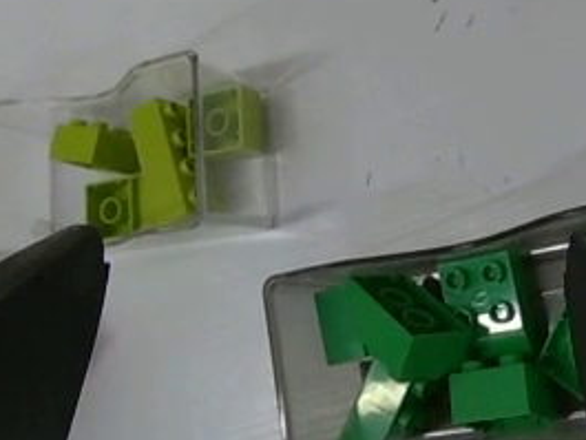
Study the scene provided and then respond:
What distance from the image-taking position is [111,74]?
19.64 inches

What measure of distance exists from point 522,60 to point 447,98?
0.038 m

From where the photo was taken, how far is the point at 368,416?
0.356 m

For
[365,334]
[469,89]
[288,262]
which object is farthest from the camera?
[288,262]

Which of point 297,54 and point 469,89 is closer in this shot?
point 469,89

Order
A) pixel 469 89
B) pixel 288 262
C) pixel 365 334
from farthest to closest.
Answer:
pixel 288 262, pixel 469 89, pixel 365 334

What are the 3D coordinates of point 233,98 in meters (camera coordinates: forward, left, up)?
(0.428, 0.029, 0.060)

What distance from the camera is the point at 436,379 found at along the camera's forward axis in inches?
13.73

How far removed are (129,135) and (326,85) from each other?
0.366ft

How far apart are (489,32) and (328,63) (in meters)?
0.084

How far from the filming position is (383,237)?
1.323ft

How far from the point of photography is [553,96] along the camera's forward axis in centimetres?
36.6

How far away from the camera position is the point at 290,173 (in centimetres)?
43.3

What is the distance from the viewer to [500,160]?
1.234ft

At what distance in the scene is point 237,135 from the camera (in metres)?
0.429

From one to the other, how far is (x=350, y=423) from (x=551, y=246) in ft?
0.361

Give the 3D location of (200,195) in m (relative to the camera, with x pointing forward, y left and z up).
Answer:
(0.417, 0.043, 0.012)

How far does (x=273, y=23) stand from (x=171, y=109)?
0.225 ft

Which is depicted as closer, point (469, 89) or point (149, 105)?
point (469, 89)

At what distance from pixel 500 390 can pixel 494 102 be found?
0.127 metres

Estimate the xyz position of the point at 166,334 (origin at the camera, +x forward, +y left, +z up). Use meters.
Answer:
(0.464, 0.064, -0.058)

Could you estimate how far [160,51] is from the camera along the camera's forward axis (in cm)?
48.2
